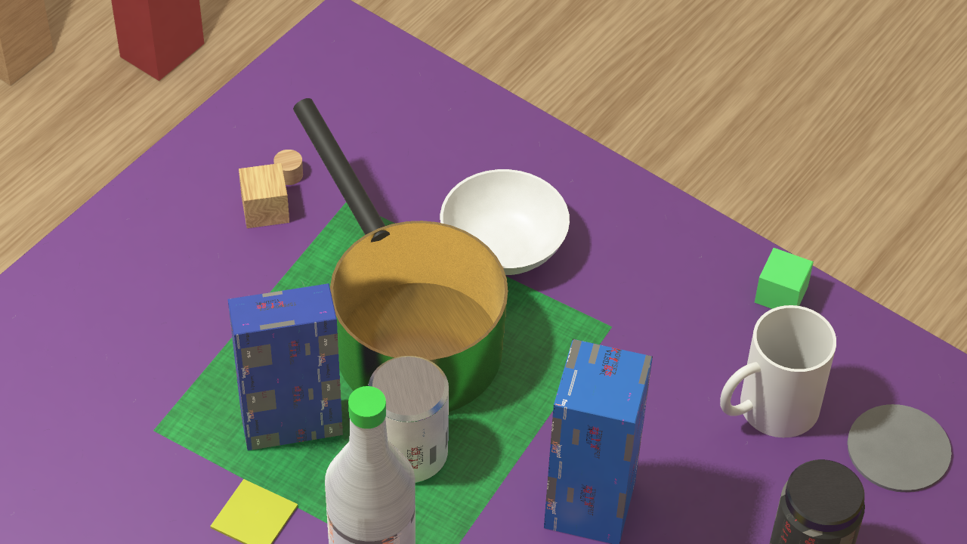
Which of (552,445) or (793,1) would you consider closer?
(552,445)

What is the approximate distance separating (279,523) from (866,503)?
21.71 inches

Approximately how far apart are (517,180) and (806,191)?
1245 millimetres

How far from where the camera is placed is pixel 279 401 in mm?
2011

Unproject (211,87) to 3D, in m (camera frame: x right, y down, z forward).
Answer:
(-0.439, -0.299, 3.499)

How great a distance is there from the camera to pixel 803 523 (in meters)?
1.91

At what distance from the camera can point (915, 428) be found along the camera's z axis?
82.31 inches

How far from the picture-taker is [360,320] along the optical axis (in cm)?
215.8

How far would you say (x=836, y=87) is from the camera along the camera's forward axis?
11.575ft

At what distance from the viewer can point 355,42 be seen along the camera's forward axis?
240.5 centimetres

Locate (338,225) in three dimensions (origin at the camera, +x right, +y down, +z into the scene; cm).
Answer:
(-15.0, -4.8, 223.9)

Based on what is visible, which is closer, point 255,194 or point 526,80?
point 255,194

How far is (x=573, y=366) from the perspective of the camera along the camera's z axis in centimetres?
188.5

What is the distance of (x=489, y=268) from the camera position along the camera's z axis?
2.11 m

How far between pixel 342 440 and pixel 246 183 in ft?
1.01

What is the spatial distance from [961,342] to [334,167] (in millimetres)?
1380

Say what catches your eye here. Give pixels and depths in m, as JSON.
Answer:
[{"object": "jar", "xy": [820, 505], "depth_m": 1.906}, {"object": "box", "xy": [287, 366], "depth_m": 1.971}]
